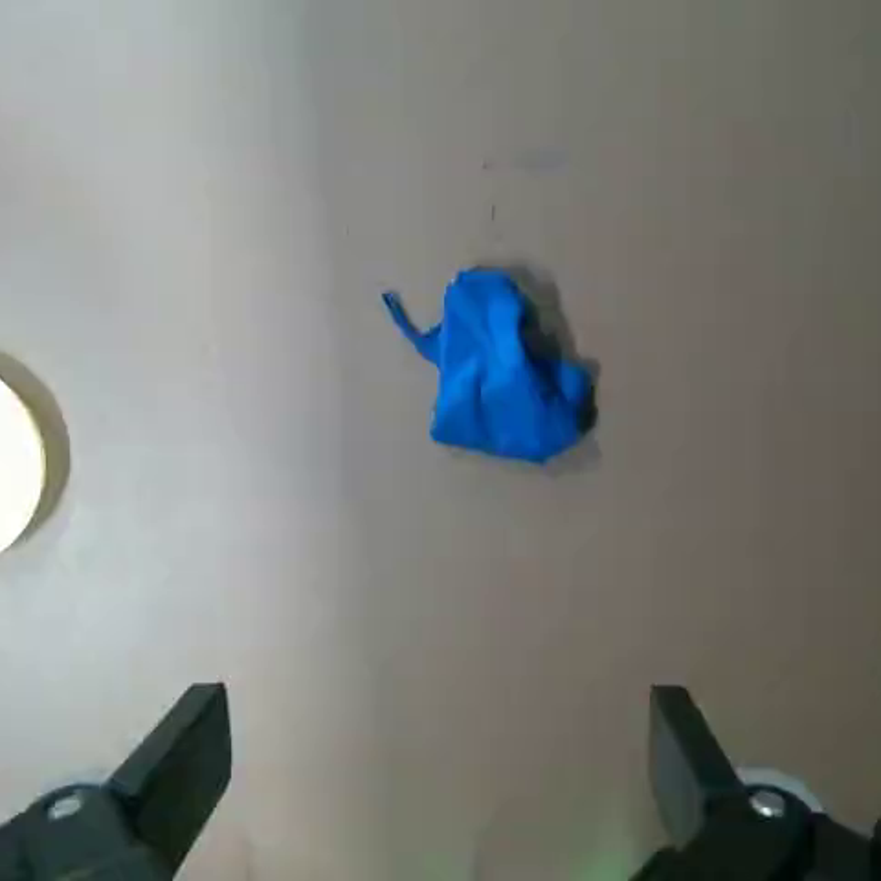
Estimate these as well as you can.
Give me the side offset to the blue cloth @ (511, 402), measured from the fingertips.
Answer:
Right: 2.8 cm
how much up/down does the arm need to go, in the tool frame, to face the blue cloth @ (511, 402) straight on
Answer:
Up: 4.0 cm
Please estimate how far the blue cloth @ (511, 402) lies ahead of the gripper tips along its pointing axis.
Answer:
Around 40.2 cm
